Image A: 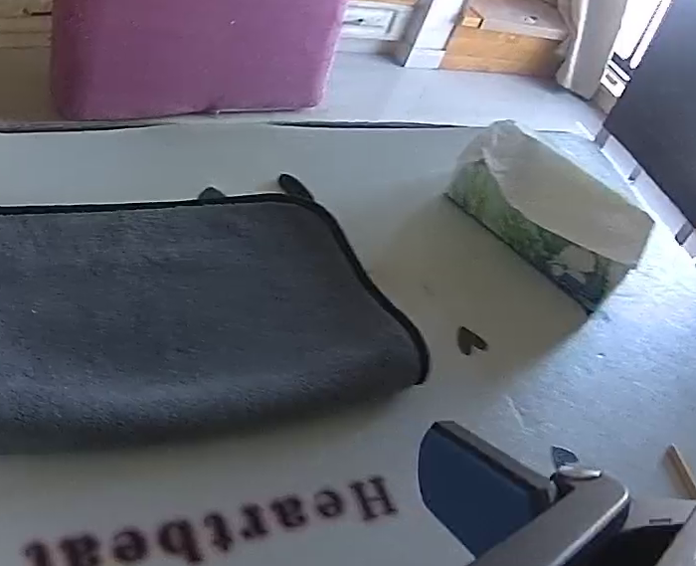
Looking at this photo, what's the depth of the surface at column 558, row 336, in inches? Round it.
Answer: 24
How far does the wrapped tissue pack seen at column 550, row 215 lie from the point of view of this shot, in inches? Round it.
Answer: 24
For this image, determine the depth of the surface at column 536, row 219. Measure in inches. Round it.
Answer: 24
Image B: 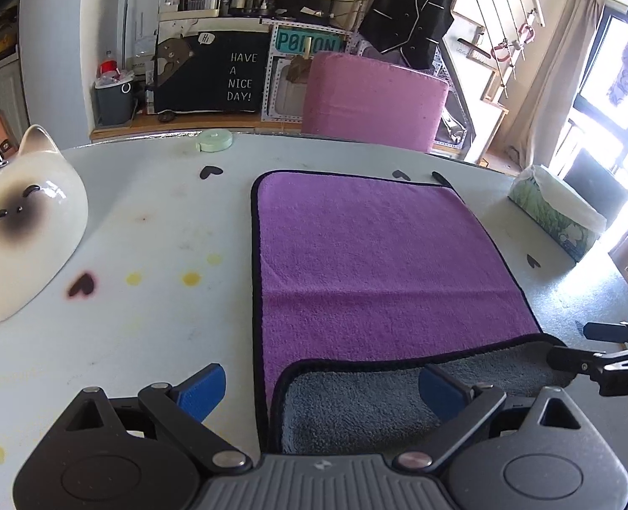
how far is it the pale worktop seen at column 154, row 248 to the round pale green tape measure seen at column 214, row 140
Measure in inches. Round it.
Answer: 8
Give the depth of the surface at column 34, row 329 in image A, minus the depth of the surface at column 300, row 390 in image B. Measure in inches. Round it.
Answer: 10
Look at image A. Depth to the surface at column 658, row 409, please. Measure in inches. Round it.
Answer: 23
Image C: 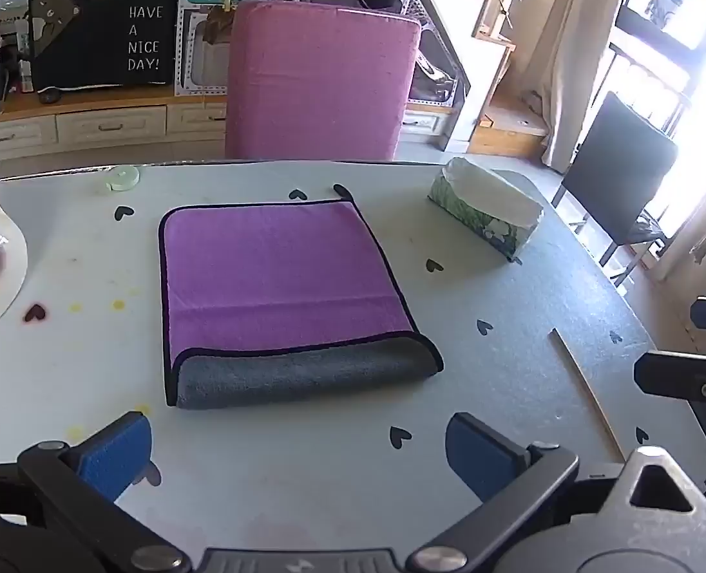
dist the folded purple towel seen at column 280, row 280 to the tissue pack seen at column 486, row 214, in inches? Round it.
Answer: 13
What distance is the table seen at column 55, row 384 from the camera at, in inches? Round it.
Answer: 16
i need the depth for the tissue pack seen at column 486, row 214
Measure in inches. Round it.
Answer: 28
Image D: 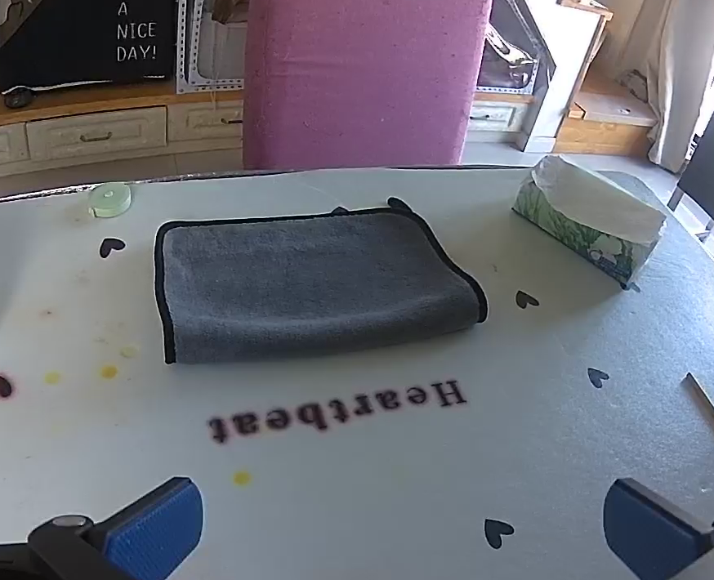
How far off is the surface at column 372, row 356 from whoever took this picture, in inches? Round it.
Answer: 21
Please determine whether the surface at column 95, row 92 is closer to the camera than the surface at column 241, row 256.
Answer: no
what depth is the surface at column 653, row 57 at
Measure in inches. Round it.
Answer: 103
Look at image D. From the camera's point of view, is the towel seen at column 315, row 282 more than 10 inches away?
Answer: yes
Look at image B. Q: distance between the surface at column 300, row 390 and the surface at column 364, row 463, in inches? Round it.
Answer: 5
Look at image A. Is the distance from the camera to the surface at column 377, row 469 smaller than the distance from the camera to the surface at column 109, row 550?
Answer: no
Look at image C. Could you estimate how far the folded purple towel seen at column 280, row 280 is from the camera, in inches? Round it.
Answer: 23
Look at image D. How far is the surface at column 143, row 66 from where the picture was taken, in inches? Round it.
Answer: 72
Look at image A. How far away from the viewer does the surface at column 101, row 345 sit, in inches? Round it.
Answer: 17
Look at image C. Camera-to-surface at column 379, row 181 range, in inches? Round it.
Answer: 31
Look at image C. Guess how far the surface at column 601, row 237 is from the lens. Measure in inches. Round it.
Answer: 86
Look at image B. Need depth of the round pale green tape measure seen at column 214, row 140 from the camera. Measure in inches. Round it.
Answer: 15
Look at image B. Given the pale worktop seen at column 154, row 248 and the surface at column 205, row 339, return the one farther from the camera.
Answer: pale worktop seen at column 154, row 248
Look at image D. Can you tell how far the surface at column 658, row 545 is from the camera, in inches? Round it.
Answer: 4
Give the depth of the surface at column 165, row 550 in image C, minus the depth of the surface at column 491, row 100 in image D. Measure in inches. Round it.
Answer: -89
